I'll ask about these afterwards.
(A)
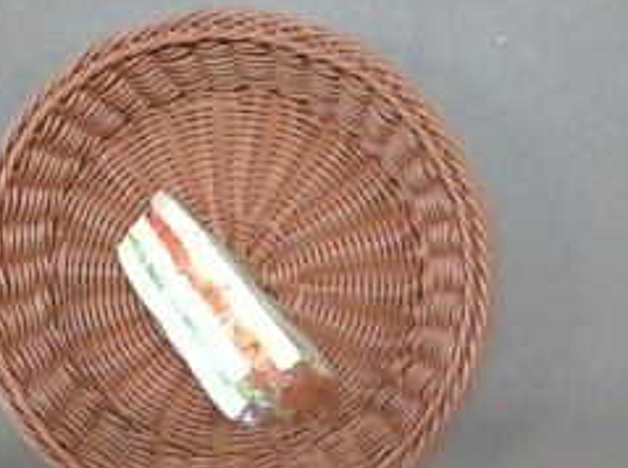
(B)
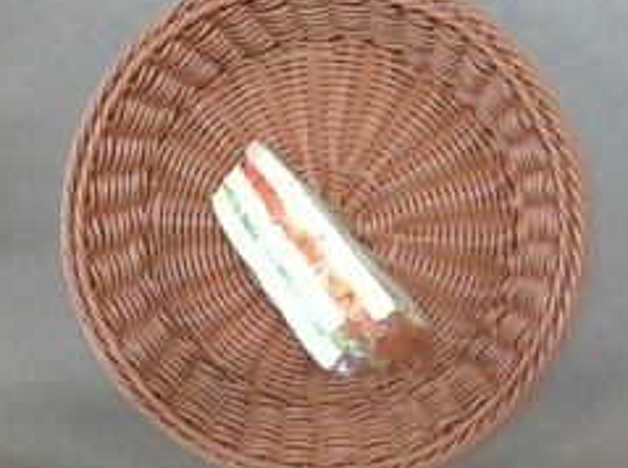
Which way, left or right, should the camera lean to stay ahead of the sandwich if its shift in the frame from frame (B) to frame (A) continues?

left

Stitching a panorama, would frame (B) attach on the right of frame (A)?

no

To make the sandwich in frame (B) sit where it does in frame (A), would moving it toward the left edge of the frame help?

yes

